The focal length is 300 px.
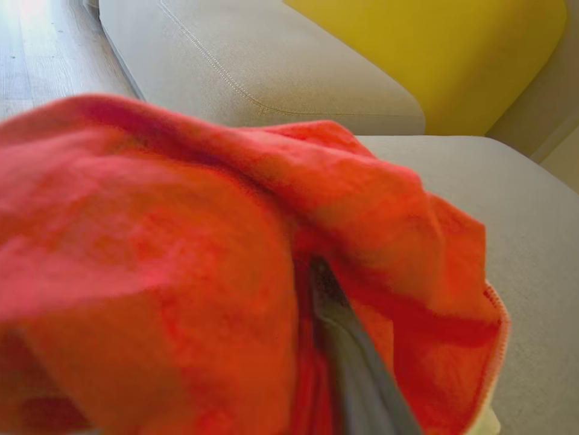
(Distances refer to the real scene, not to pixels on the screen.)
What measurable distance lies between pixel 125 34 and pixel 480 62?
2.990 ft

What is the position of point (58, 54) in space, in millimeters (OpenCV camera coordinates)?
(-837, -591, 1030)

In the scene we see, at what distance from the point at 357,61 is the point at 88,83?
2.843 ft

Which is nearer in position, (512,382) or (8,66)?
(512,382)

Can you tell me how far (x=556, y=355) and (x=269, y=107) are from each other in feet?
1.409

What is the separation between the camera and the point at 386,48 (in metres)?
0.790

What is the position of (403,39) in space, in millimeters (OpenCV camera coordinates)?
(286, -444, 754)

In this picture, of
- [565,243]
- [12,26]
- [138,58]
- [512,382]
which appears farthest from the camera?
[12,26]

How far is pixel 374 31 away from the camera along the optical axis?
31.89 inches

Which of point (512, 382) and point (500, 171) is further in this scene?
point (500, 171)

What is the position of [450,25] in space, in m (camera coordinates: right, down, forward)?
(0.360, -0.429, 0.674)

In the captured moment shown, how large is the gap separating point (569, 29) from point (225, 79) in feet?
2.855

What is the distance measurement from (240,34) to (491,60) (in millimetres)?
537

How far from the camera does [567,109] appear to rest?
0.780 m

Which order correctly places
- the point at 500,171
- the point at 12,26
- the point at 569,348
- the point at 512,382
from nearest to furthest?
the point at 512,382 → the point at 569,348 → the point at 500,171 → the point at 12,26

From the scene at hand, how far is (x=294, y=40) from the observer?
2.247ft

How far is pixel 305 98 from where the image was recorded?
50.4cm

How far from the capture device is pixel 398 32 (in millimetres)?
761

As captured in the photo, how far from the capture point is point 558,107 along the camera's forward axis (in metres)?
0.792

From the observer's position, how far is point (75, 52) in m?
1.073

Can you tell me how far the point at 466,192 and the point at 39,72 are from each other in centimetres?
124.3

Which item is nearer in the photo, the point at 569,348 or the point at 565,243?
the point at 569,348

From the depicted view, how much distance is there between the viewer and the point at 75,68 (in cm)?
100.0
